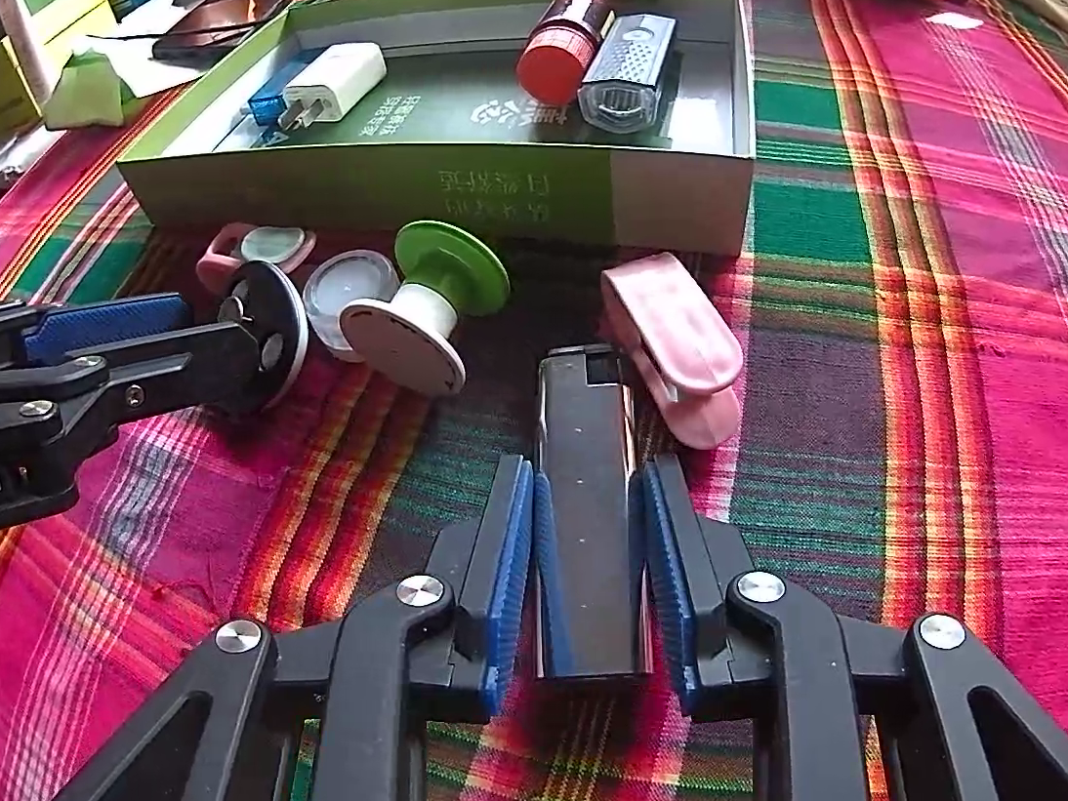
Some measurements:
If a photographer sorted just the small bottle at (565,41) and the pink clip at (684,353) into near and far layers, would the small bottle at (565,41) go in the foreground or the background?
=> The background
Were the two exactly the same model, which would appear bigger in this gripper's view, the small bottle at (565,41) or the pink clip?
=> The pink clip
